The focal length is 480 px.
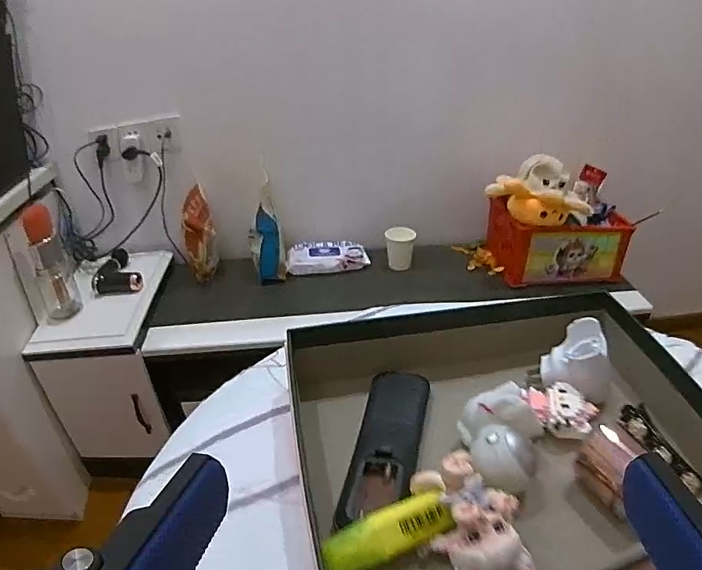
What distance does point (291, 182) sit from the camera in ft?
3.88

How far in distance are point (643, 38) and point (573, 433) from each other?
4.107 ft

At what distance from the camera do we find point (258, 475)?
307mm

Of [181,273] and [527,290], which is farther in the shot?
[181,273]

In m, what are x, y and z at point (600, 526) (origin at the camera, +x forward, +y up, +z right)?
(0.249, -0.155, 0.156)

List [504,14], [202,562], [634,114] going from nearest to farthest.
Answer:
[202,562], [504,14], [634,114]

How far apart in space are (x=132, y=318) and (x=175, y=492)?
97.9cm

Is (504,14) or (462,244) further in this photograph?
(462,244)

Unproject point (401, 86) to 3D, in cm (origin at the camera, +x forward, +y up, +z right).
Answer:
(108.8, 48.0, 11.0)

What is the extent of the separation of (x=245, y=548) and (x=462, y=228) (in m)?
1.14

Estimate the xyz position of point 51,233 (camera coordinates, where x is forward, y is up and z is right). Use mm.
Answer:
(887, 119, -651)

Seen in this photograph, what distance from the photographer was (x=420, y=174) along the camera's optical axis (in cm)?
120.3

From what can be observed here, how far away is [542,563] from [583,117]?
4.003 feet

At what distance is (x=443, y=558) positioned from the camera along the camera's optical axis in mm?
245

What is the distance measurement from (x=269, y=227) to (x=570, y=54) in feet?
2.88

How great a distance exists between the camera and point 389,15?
996mm

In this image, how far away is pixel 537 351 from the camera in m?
0.40

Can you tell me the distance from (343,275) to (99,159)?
2.286 feet

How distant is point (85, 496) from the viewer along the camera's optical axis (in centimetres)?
105.4

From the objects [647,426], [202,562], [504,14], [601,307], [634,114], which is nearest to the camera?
[202,562]

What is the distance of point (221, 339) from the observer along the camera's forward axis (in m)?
0.96

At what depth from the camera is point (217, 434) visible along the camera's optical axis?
339 mm

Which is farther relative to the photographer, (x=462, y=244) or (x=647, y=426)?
(x=462, y=244)
